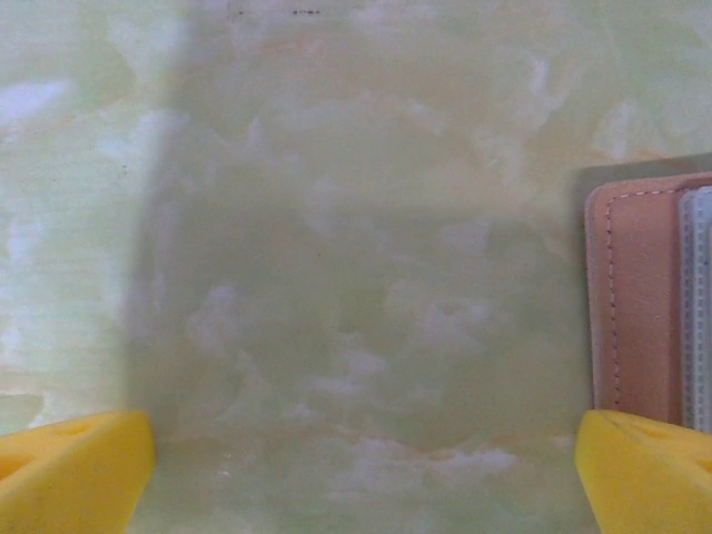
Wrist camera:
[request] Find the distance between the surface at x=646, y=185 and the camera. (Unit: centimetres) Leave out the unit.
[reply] 9.0
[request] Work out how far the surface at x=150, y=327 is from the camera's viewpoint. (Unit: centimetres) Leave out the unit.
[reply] 9.3
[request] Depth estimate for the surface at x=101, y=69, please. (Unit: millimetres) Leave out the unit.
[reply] 90
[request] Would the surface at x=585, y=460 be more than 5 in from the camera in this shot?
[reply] No
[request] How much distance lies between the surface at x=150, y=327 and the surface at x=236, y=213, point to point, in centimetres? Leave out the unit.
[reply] 3.1
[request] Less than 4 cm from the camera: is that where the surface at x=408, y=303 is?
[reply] No
